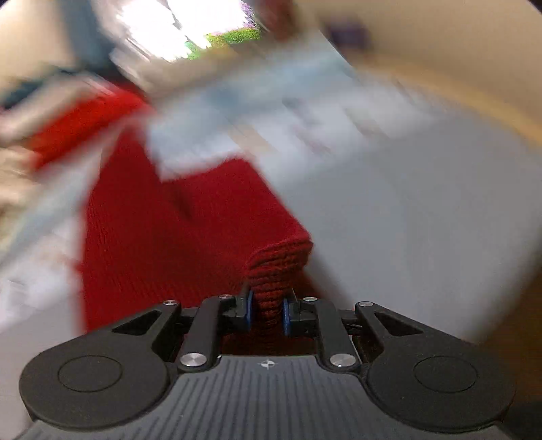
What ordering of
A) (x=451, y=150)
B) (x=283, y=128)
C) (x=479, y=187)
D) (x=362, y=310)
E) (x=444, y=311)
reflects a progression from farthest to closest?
(x=283, y=128), (x=451, y=150), (x=479, y=187), (x=444, y=311), (x=362, y=310)

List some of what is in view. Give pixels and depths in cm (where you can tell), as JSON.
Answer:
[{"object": "bright window", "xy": [183, 30]}, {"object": "red knit garment", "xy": [190, 216]}, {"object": "grey bed cover", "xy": [423, 210], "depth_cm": 25.8}]

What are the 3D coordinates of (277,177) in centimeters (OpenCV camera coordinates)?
(1.3, -7.5, 37.2)

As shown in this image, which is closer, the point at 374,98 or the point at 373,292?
the point at 373,292

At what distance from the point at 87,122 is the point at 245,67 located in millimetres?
889

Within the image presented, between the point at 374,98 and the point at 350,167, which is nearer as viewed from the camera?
the point at 350,167

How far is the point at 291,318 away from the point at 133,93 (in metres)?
1.01

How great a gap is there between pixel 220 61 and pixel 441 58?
43.48 inches

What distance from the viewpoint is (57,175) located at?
68.7 centimetres

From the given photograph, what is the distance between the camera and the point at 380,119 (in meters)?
0.43

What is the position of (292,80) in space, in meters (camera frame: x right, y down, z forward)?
(0.077, -0.482, 0.725)

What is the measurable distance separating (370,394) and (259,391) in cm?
2.5

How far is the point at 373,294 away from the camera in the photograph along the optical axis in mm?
211

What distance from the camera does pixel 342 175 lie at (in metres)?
0.34

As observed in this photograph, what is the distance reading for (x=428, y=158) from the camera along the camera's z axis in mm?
321

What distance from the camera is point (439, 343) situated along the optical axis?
5.6cm

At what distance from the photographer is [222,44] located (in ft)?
3.61

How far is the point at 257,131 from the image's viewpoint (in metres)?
0.51
